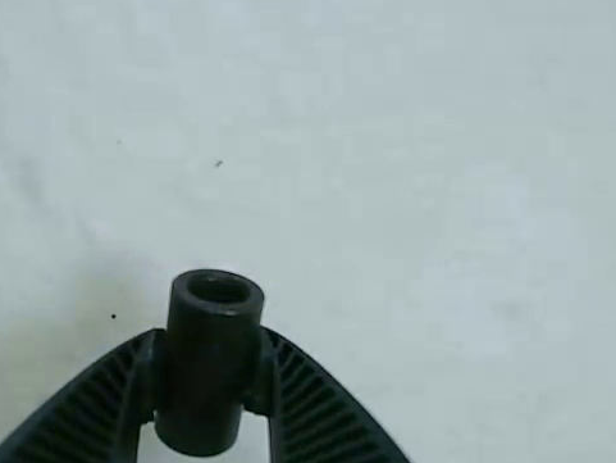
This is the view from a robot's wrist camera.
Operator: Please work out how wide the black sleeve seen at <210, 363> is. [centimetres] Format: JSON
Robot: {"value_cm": 2.3}
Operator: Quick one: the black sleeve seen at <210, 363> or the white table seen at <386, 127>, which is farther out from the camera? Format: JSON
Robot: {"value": "white table"}
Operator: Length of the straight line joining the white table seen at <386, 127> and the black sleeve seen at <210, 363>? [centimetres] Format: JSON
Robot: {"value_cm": 8.8}
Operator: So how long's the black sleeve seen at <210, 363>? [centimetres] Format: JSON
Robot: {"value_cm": 4.1}
